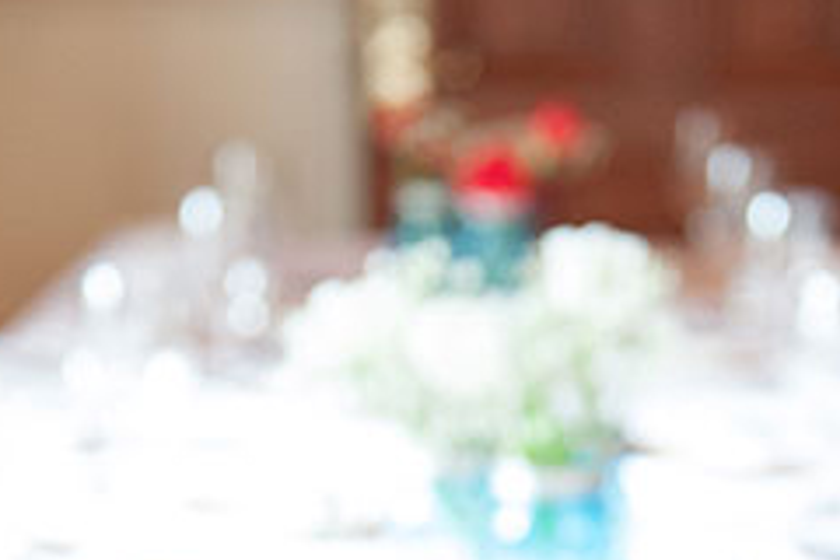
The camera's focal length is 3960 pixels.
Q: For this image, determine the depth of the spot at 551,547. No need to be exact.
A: 7 feet.
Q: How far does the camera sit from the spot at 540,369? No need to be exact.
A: 7 feet.
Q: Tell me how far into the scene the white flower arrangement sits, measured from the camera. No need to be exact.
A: 7 feet.
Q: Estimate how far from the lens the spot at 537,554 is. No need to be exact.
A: 7 feet.
